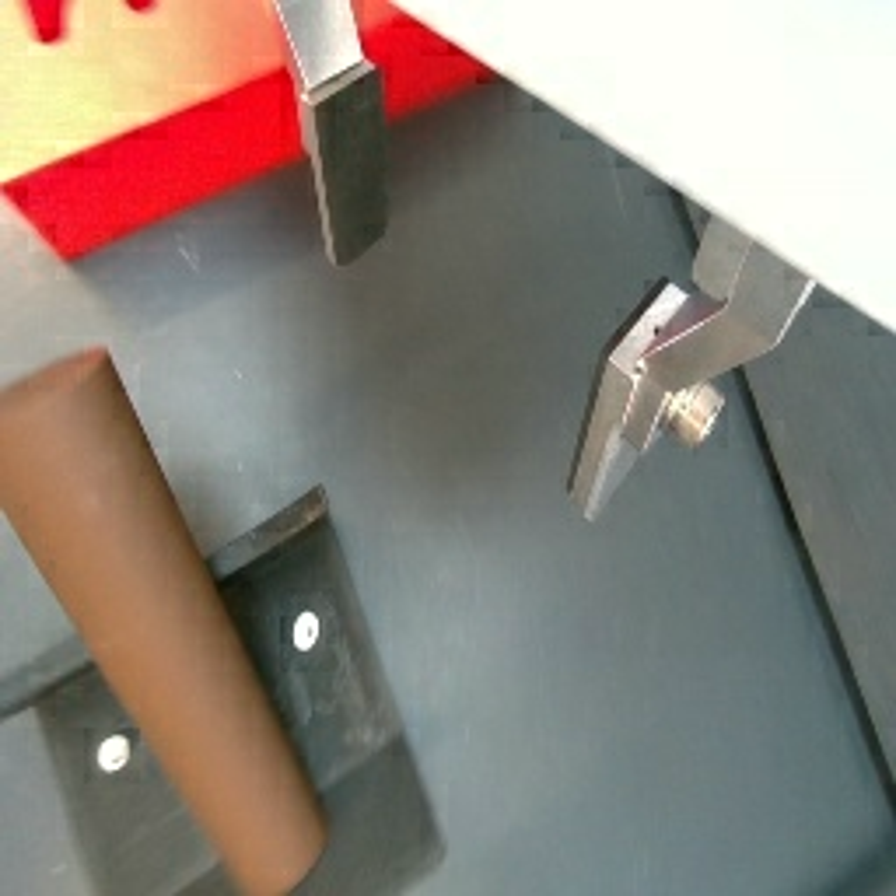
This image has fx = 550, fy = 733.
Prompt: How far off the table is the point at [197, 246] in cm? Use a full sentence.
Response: Measured up from the table, the point at [197, 246] is at 0.0 cm.

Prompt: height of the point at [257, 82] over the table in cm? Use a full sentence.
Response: Measured up from the table, the point at [257, 82] is at 4.7 cm.

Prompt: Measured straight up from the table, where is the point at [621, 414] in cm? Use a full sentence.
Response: Relative to the table, the height of the point at [621, 414] is 14.6 cm.

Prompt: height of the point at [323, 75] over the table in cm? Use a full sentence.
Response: Relative to the table, the height of the point at [323, 75] is 12.1 cm.

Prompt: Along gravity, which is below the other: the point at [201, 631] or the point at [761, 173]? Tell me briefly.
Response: The one that's lower is the point at [201, 631].

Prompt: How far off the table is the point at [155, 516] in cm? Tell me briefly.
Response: The point at [155, 516] is 9.2 cm above the table.

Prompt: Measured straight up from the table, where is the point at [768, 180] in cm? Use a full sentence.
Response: Relative to the table, the height of the point at [768, 180] is 18.7 cm.

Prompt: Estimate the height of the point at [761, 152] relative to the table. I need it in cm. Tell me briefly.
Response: The point at [761, 152] is 18.8 cm above the table.

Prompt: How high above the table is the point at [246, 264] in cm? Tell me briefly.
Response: The point at [246, 264] is 0.0 cm above the table.

